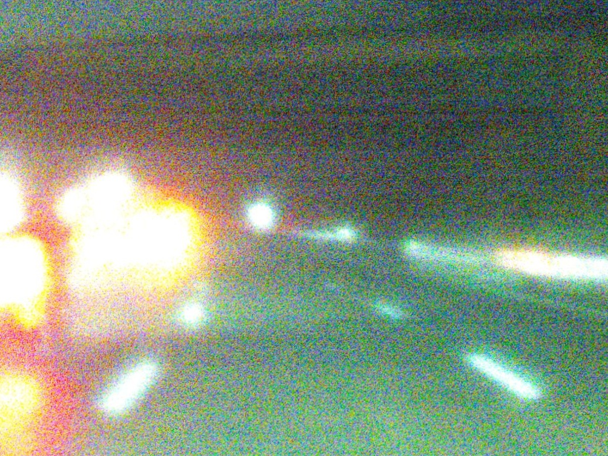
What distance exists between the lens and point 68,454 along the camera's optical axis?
13.8 metres

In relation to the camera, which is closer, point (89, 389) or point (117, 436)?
point (117, 436)

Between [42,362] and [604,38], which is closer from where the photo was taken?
[42,362]

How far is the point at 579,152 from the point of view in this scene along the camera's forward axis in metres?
60.2

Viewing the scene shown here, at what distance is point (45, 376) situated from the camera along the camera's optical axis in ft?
69.4

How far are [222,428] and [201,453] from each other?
183 centimetres

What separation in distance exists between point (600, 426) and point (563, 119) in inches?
1728

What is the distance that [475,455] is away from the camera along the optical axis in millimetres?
14443

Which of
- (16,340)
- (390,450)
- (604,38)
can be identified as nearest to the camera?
(390,450)

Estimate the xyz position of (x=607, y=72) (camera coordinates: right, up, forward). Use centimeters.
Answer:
(872, 445, 5948)

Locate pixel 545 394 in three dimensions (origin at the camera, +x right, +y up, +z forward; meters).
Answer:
(2.30, -1.58, 19.66)

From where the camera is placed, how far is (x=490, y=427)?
1610cm

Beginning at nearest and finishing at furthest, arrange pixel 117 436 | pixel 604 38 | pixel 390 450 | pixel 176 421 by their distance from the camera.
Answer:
pixel 390 450 < pixel 117 436 < pixel 176 421 < pixel 604 38

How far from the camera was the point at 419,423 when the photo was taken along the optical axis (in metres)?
16.3

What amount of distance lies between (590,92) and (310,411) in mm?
43627

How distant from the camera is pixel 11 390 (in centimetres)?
2096

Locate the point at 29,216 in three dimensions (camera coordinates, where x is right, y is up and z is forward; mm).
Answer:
(-2815, 114, 21367)

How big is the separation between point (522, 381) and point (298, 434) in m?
6.41

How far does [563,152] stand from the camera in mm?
60575

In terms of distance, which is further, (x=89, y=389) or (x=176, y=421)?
(x=89, y=389)

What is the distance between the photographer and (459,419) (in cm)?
1644

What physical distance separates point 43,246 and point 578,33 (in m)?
40.8

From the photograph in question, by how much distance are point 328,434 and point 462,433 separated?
110cm
